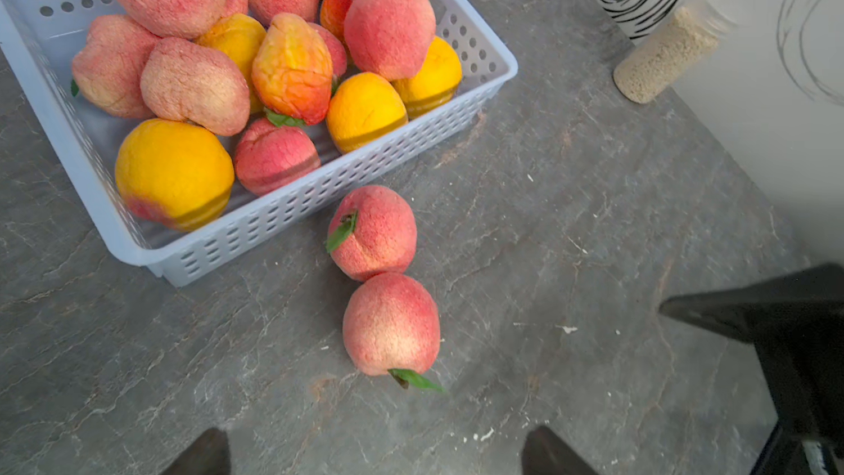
- If the pink-red peach near (391, 314) stays put, which way does the pink peach near (106, 65) go to reach it, right or left?
- right
- Would the fingertips end up short of the pink-red peach near (391, 314) if the gripper moved forward exactly 6.6 in?
- no
- Hey, in this wrist-cam shot, is the pink peach near (106, 65) down or up from the pink-red peach near (391, 314)?
- up
